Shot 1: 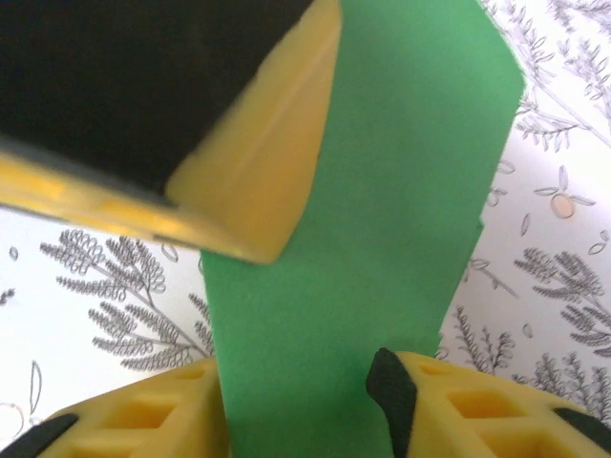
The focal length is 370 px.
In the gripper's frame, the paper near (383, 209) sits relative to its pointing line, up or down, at 0.031 m up.
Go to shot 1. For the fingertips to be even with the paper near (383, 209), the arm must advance 0.031 m.
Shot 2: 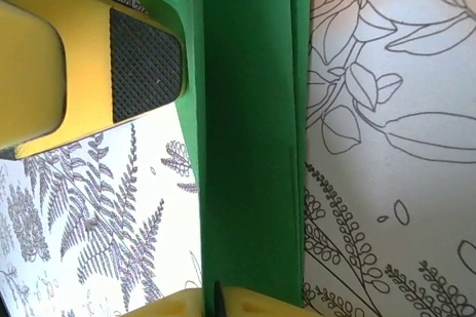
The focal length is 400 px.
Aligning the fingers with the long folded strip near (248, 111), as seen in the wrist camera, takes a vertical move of 0.042 m up.
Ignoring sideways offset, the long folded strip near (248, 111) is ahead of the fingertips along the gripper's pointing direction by 0.016 m.
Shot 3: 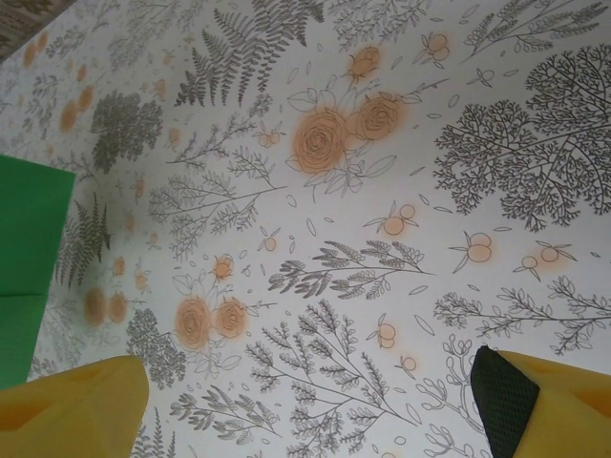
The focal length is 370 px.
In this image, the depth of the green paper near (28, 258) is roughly 0.290 m.
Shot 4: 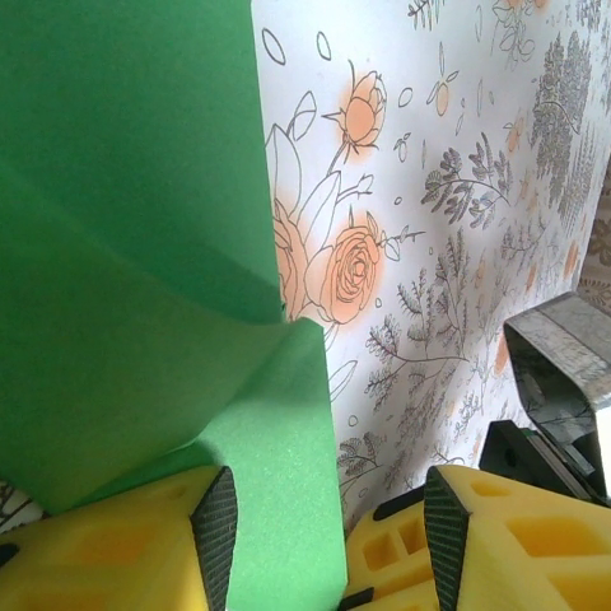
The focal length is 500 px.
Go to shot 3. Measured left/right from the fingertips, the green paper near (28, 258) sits 0.220 m to the left.
